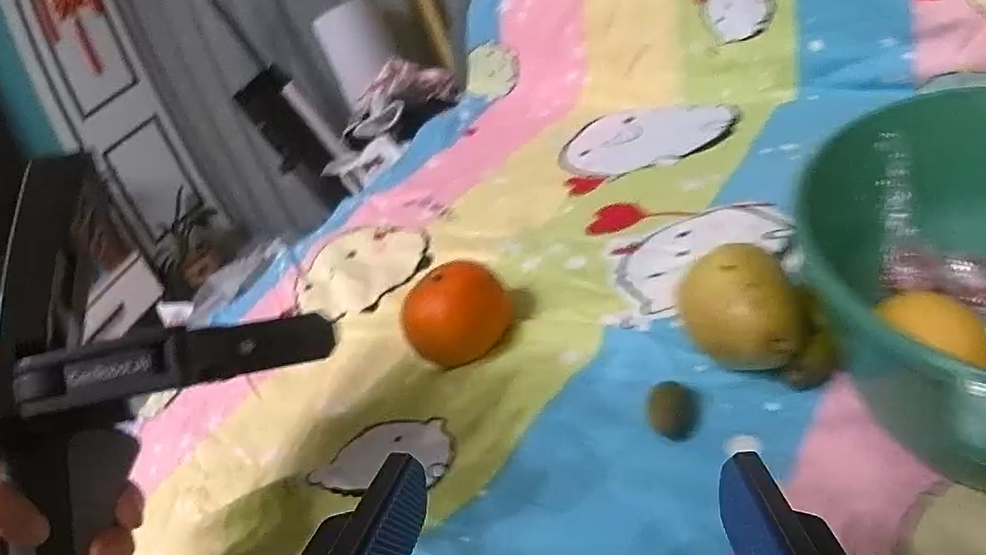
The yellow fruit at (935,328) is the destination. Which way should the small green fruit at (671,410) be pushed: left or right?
right
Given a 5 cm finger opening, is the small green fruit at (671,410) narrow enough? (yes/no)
yes
